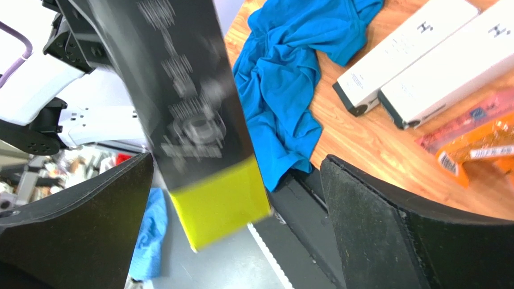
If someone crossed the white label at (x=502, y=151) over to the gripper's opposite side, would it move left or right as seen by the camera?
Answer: left
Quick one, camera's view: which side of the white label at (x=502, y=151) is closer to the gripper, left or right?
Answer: left
